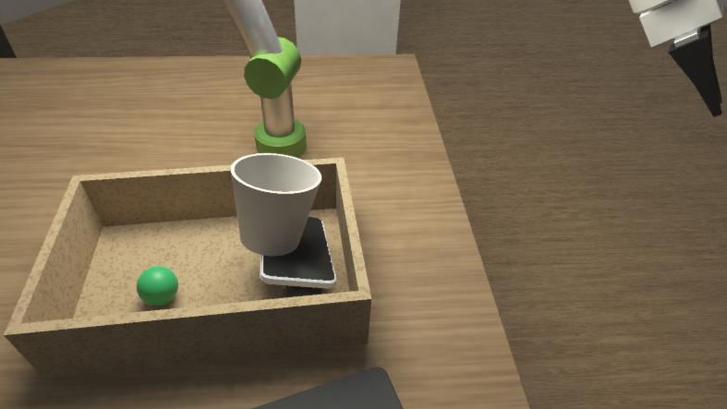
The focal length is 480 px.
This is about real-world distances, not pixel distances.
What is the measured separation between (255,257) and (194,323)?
0.468 feet

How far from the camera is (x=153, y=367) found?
435 millimetres

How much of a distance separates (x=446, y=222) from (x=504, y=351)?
0.579 feet

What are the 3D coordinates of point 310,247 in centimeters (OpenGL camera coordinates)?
(-5.5, -4.5, -49.5)

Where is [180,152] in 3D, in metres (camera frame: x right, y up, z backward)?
(-0.260, 0.074, -0.670)

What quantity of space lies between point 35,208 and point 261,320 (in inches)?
14.76

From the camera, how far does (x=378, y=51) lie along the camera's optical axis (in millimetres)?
1655

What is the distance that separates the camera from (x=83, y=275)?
1.631 ft

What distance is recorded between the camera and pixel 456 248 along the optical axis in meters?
0.56

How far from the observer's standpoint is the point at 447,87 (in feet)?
6.68

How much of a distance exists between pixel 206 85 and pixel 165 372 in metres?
0.53

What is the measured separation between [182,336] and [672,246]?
1.46 meters

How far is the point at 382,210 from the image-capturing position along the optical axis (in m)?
0.60

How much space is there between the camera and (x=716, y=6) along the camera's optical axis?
45.3 cm

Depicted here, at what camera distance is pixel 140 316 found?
38.9cm

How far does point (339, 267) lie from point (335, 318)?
108 mm

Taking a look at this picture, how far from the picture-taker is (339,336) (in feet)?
1.46

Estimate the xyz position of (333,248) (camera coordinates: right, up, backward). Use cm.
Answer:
(-3.5, -5.1, -54.7)
